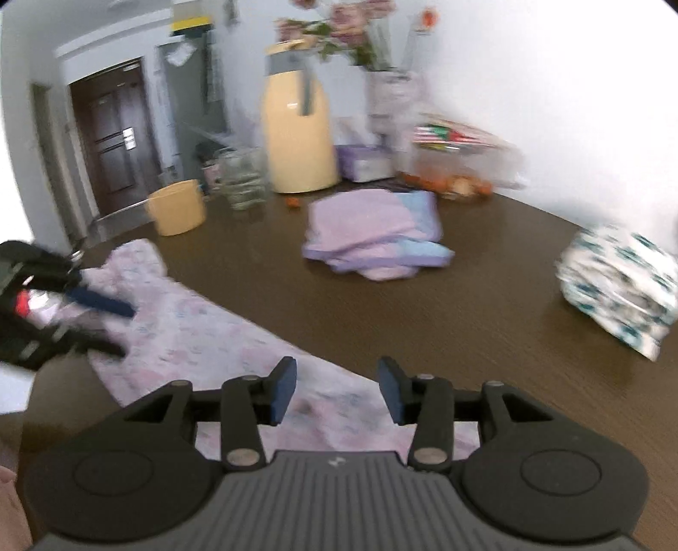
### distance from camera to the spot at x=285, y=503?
1.6 inches

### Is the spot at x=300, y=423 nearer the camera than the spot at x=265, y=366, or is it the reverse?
the spot at x=300, y=423

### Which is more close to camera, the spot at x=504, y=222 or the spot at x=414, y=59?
the spot at x=504, y=222

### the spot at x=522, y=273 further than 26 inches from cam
no

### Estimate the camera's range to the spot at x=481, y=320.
10.6 inches

